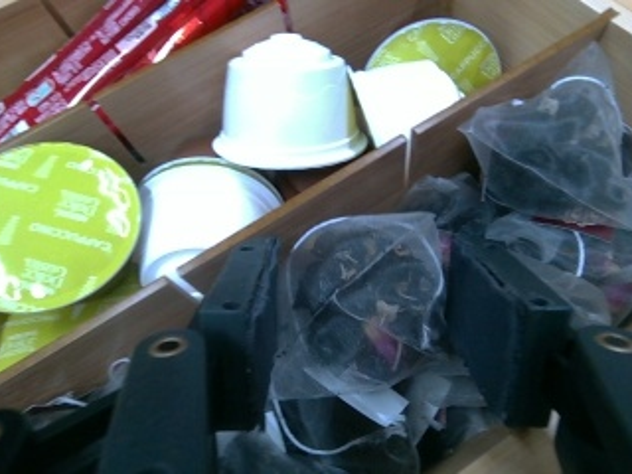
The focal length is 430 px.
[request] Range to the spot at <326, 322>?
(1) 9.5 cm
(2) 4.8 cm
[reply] 1
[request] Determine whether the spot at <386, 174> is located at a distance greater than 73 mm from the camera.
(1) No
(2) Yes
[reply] 2
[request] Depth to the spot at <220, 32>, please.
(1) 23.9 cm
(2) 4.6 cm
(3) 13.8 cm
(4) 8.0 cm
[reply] 3
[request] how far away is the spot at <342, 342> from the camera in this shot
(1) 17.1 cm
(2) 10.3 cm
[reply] 2
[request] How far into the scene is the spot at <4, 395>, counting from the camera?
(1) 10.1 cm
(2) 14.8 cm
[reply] 1
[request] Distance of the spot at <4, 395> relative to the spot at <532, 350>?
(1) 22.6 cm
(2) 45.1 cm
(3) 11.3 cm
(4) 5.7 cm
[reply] 3
